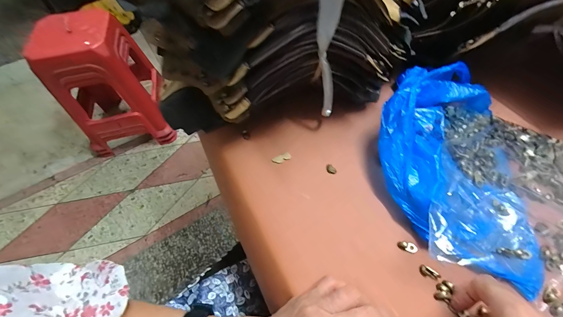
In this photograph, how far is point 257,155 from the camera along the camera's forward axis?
33.6 cm

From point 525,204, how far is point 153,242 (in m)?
1.194

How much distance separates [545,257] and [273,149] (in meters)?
0.309

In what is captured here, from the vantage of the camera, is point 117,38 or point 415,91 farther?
point 117,38

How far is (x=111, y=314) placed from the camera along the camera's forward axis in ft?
0.700

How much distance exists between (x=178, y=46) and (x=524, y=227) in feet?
1.412

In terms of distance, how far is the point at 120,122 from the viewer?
1.259m

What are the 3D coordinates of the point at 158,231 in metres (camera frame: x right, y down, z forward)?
(-0.539, 0.322, 1.119)

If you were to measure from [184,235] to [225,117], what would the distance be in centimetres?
95.5

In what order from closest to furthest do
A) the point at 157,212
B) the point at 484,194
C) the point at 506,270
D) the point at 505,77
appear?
the point at 506,270 → the point at 484,194 → the point at 505,77 → the point at 157,212

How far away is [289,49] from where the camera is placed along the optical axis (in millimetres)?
272

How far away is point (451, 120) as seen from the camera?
0.346m

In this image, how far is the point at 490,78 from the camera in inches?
18.53

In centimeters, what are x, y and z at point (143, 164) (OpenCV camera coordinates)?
(-73.4, 3.0, 135.3)

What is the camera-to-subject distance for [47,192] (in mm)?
1251

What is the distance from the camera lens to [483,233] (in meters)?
0.269

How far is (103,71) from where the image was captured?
3.532 feet

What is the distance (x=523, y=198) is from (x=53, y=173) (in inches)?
72.18

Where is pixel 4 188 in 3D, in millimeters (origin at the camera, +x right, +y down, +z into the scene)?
(-1457, 157, 1342)

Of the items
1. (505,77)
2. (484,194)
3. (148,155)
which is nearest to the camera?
(484,194)

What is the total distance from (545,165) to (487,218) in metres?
0.116

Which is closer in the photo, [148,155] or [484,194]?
[484,194]

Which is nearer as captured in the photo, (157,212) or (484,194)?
(484,194)
